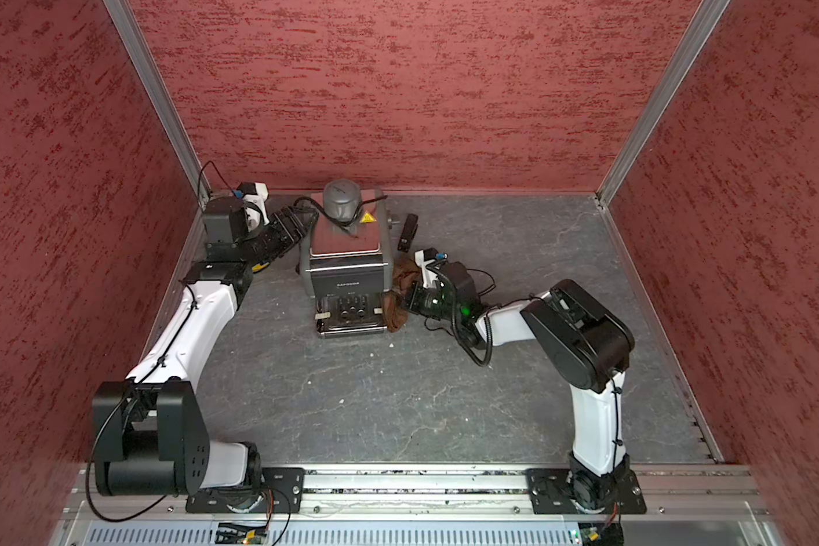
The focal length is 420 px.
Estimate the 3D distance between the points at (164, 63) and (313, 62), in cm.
34.5
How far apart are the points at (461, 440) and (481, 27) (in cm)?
84.0
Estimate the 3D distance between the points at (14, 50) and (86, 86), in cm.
15.7
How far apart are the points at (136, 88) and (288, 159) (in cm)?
38.9
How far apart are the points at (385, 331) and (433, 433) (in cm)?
23.2
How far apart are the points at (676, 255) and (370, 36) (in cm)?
85.8
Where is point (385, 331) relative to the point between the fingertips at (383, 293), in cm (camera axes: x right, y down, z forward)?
0.4, 8.5, -1.1
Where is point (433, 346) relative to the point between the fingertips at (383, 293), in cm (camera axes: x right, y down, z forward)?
11.1, 11.6, -2.2
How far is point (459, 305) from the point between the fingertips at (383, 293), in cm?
22.0
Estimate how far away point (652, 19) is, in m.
0.88
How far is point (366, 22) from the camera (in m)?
0.88
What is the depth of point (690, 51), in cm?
91.9
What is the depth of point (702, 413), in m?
0.89
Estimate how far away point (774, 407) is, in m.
0.73
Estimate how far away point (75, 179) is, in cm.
75.8
